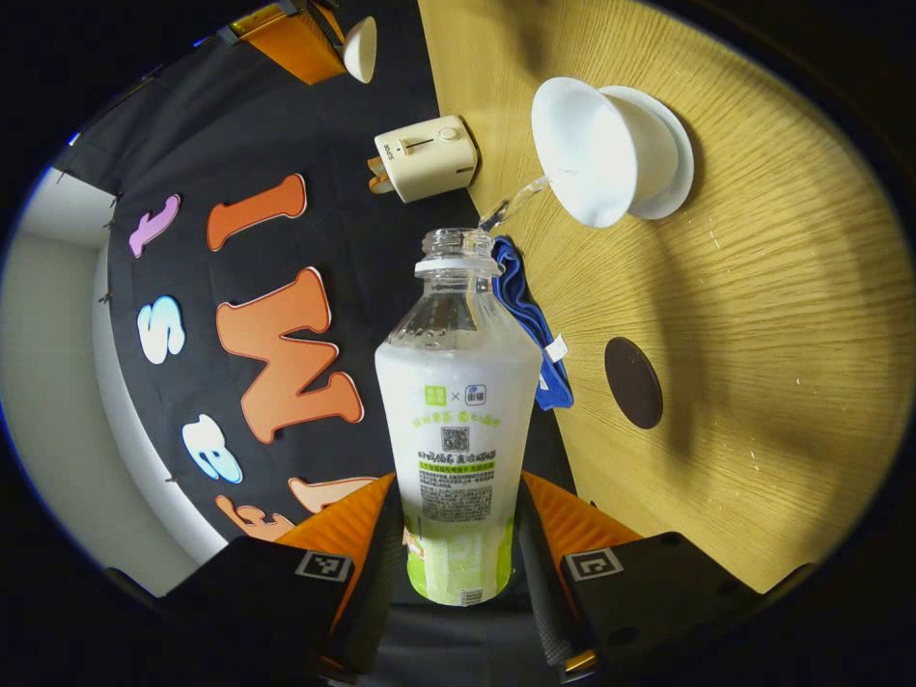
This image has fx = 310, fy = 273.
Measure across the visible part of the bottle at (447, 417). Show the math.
Actual span ≈ 4.7 cm
Edge pixels: (388, 427), (531, 405)
Span in pixels = √((531 - 388)² + (427 - 405)²) = 145 px
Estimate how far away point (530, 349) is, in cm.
9.2
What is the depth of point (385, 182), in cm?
49.5
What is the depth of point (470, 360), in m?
0.083
